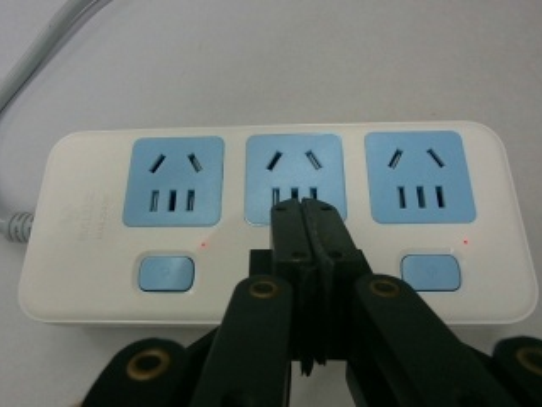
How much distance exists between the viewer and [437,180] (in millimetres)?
124

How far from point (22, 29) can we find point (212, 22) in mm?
105

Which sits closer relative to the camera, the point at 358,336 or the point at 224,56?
the point at 358,336

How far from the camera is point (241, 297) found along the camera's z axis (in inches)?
2.68

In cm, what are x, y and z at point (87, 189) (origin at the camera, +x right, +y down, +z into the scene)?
(-6.6, -0.5, 13.2)

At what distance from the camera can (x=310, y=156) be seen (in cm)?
13.2

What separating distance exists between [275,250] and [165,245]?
0.185 feet

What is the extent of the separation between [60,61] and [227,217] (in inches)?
5.44

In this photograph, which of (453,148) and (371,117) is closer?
(453,148)

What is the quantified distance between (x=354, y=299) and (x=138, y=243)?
0.081 metres

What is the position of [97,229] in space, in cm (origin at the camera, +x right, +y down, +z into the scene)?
(-6.0, 0.9, 12.6)

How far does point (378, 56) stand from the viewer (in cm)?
17.9

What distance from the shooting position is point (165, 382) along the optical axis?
0.052 meters

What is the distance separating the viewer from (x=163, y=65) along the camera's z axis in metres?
0.184

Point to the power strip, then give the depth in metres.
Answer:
(80, 211), 0.129 metres

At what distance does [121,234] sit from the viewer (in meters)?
0.125

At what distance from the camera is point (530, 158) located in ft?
0.508

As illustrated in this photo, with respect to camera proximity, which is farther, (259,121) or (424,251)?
(259,121)
